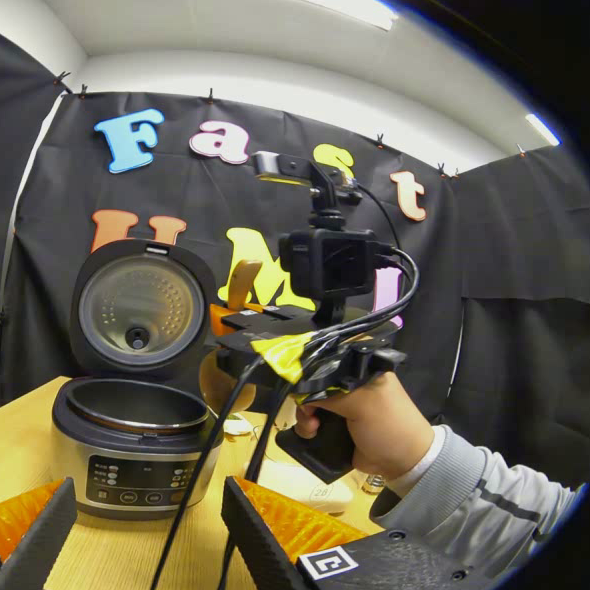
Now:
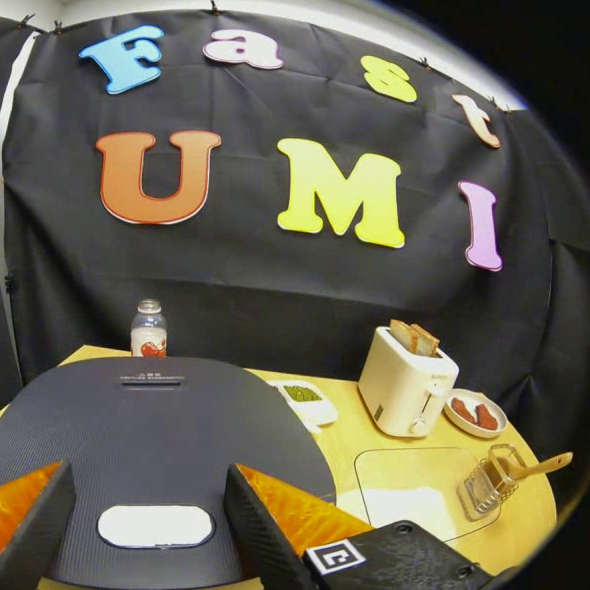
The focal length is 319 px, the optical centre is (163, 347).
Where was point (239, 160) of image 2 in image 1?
[196, 244]
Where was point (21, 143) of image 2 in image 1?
[34, 201]
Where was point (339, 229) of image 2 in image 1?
[263, 302]
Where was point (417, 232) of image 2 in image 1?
[328, 303]
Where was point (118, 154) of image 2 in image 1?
[108, 227]
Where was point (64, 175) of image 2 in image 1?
[64, 239]
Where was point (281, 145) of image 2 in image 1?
[229, 233]
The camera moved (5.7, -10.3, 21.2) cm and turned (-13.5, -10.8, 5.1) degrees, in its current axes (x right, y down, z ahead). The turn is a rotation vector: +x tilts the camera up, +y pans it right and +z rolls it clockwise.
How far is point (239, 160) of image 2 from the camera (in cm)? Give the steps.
Same point in image 1: (196, 244)
Lens distortion: too large to triangulate
Estimated depth ≈ 59.6 cm
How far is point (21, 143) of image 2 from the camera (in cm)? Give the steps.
Same point in image 1: (34, 201)
Lens distortion: too large to triangulate
Estimated depth ≈ 63.9 cm
